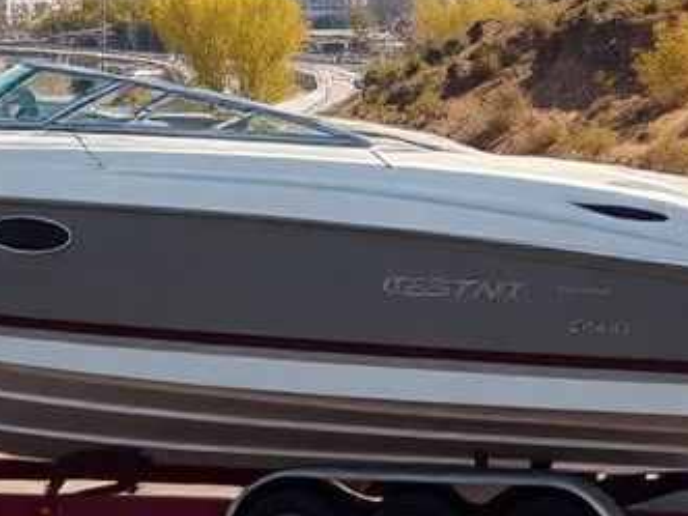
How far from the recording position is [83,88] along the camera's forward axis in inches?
636

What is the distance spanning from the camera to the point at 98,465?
637 inches

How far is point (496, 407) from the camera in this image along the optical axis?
14.9 meters

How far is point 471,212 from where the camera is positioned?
48.5 ft

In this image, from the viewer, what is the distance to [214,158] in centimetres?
1546

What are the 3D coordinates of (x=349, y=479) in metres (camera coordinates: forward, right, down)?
(15.12, 0.03, 1.24)

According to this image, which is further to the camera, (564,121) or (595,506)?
(564,121)

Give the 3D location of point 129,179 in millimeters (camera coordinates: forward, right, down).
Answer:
(15408, -1230, -452)

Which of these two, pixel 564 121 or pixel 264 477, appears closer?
pixel 264 477

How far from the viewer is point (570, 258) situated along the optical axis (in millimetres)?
14658

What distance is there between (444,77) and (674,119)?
17645 millimetres

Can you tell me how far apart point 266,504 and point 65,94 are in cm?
283

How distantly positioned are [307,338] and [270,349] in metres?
0.24

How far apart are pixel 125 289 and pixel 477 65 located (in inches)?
2223

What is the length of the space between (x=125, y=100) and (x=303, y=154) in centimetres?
131

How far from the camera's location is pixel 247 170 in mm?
15330

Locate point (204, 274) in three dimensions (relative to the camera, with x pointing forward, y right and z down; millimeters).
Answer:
(15282, -794, 95)

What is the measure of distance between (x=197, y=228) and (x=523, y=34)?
57.2 m

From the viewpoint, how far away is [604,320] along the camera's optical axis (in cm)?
1466

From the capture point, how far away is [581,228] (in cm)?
1466
